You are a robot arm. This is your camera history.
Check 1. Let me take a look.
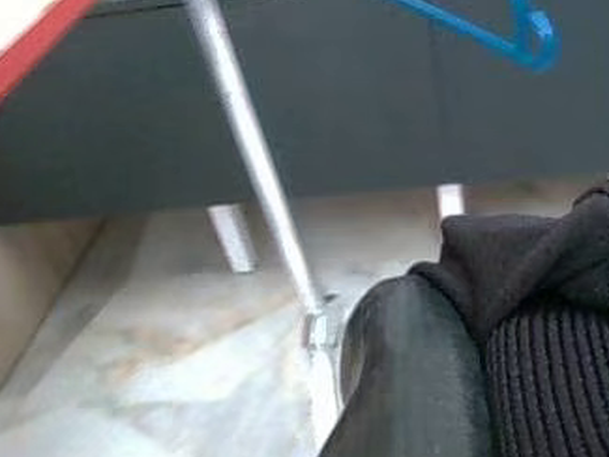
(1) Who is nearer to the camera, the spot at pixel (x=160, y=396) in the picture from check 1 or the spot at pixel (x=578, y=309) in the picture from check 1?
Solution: The spot at pixel (x=578, y=309) in the picture from check 1.
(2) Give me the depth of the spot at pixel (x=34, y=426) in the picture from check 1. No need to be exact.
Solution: Roughly 1.23 metres.
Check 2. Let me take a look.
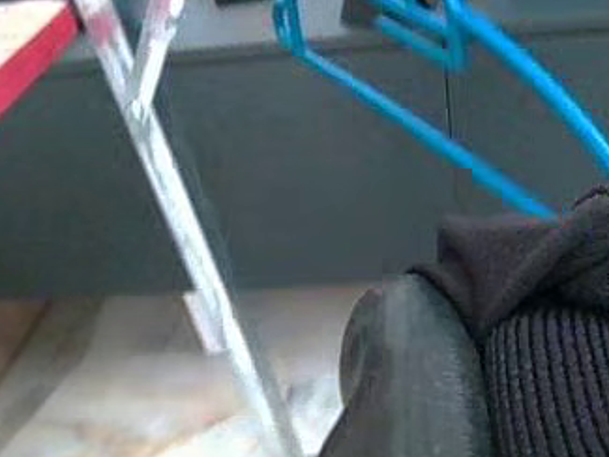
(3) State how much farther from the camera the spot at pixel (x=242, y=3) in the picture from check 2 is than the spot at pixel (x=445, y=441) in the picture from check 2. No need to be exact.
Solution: Roughly 0.85 metres.
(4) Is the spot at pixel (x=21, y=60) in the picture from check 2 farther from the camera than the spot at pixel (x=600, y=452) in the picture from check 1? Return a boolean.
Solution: True
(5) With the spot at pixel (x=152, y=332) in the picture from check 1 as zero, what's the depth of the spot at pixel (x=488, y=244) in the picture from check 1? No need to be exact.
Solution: Roughly -1.26 metres.
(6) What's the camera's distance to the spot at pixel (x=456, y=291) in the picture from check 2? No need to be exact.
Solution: Roughly 0.08 metres.
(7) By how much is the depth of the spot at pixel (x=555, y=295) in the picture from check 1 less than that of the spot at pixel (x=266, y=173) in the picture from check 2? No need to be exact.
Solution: 0.81 metres.
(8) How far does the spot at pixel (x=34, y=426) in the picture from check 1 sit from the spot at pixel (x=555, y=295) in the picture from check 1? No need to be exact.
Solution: Roughly 1.27 metres.
